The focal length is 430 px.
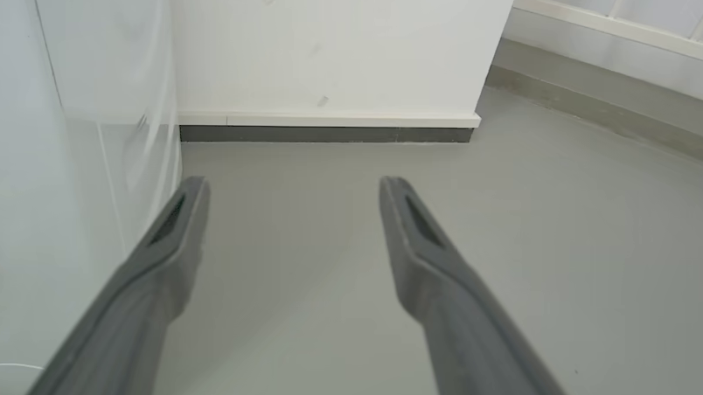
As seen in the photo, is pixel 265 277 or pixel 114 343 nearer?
pixel 114 343

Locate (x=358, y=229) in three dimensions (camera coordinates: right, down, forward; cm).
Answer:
(1.2, 5.7, 81.5)

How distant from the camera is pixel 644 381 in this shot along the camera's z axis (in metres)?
0.67

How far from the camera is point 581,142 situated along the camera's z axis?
1.18 m

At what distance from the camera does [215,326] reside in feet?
2.03

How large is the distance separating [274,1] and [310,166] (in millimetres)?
350

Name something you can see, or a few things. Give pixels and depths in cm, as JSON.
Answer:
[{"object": "pale railing", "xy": [692, 46], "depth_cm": 129.7}]

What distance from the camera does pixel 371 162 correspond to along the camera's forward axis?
3.238 feet

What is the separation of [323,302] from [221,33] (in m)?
0.55

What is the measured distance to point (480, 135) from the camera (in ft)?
3.73

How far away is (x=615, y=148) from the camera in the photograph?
1171mm

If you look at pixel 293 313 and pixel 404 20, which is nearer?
pixel 293 313

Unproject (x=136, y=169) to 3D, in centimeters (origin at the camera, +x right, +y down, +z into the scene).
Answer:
(-23.4, -3.1, 44.4)

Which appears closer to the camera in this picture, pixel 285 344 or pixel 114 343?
pixel 114 343

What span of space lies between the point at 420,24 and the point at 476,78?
0.19 meters

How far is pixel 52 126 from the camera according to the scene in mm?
238

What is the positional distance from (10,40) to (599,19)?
1548 mm

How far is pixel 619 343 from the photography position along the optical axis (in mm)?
711
